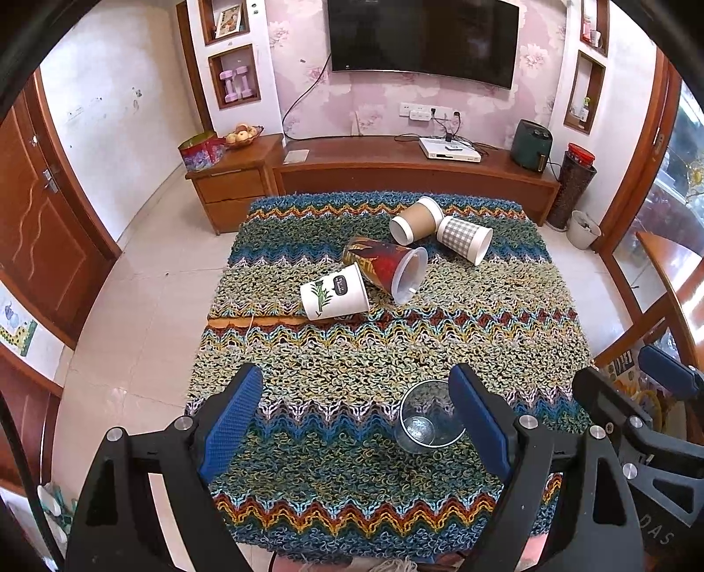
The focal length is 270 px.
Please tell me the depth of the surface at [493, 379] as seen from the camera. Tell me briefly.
Around 12.8 inches.
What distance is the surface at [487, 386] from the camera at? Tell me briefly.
Around 12.6 inches.
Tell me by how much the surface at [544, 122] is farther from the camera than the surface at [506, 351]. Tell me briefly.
By about 34.3 inches.
